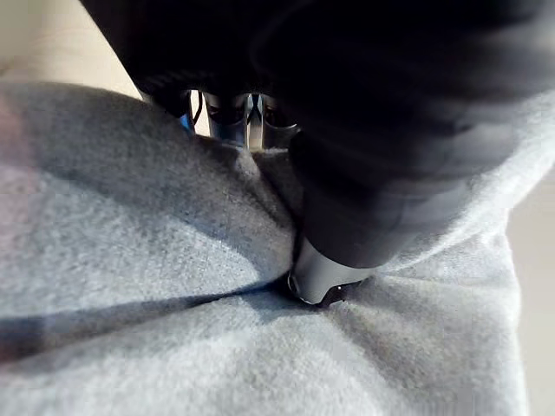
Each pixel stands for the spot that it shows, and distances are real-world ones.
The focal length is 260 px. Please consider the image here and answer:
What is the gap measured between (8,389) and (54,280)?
27 millimetres

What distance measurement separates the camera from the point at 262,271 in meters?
0.08

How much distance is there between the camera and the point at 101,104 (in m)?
0.08

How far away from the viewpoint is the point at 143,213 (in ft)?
0.25

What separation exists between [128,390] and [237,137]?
0.11 meters

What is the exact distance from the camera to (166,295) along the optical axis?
7.6 centimetres

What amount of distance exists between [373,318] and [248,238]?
0.05 metres

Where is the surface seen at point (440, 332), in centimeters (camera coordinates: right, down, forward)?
(4.6, 3.5, 7.9)

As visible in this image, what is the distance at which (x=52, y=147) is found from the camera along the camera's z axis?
2.85 inches

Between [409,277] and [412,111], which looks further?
[409,277]

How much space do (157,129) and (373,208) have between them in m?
0.07

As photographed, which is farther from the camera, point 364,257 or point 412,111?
point 364,257

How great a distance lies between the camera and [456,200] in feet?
0.23

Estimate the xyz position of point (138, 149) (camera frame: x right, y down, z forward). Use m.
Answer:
(-0.043, -0.019, 0.076)

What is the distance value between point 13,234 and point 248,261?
0.06m

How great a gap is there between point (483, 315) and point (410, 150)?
61mm

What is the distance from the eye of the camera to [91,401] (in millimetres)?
70

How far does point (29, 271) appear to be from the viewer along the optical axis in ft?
0.23

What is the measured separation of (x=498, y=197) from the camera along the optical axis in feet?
0.25

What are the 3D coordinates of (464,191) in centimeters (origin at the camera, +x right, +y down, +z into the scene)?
(4.9, -0.7, 7.2)

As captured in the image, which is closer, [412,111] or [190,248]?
[412,111]
